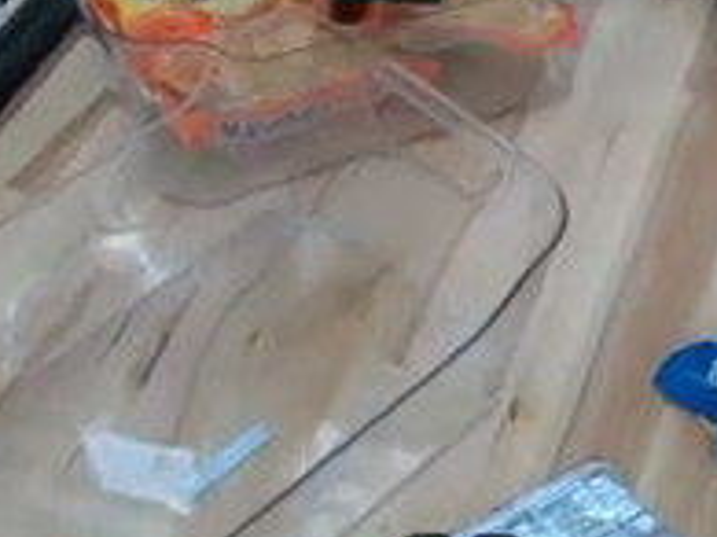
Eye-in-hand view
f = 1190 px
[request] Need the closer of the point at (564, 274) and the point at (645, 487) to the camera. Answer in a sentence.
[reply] Between the point at (564, 274) and the point at (645, 487), the one more in the foreground is the point at (645, 487).
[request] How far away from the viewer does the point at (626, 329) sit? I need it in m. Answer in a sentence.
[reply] Measured from the camera, the point at (626, 329) is 0.559 m away.
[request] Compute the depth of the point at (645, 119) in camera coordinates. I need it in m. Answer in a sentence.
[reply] From where the picture was taken, the point at (645, 119) is about 0.654 m away.
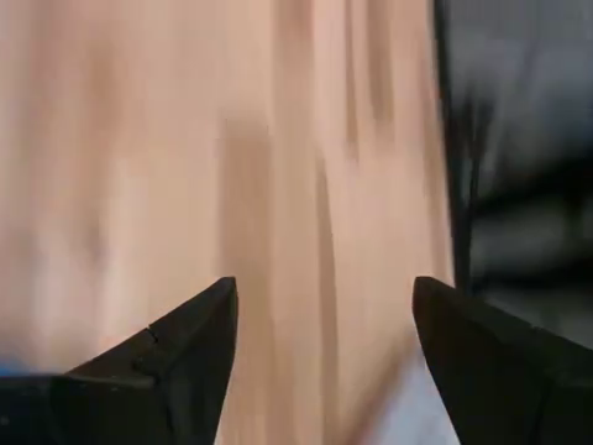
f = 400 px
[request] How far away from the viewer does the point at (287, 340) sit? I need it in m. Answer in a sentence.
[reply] Measured from the camera, the point at (287, 340) is 0.366 m away.
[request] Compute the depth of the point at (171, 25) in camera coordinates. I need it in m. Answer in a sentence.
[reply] From where the picture was taken, the point at (171, 25) is about 0.410 m away.
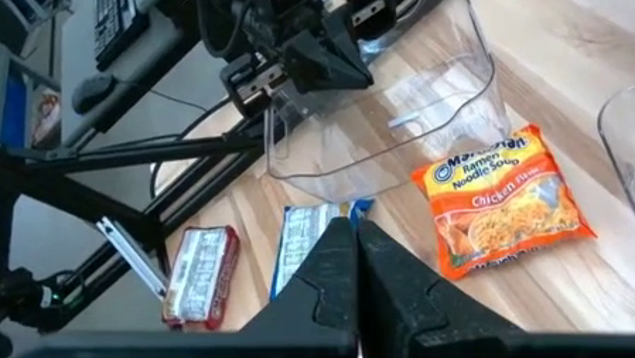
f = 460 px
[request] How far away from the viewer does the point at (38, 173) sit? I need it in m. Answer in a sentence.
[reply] Measured from the camera, the point at (38, 173) is 0.555 m away.
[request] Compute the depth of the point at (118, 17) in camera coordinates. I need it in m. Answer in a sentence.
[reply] From where the picture was taken, the point at (118, 17) is about 0.982 m away.
